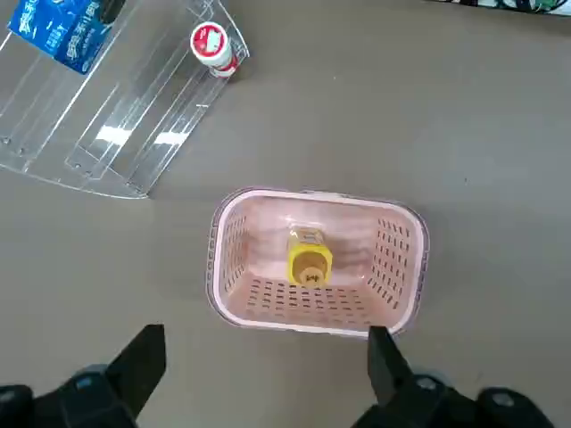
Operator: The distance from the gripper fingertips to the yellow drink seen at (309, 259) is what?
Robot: about 30.1 centimetres
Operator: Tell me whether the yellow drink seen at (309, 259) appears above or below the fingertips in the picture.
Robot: above
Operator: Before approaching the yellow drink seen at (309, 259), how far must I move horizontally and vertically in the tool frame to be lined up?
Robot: right by 3.2 centimetres / down by 4.0 centimetres
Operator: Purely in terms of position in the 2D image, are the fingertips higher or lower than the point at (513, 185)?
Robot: lower
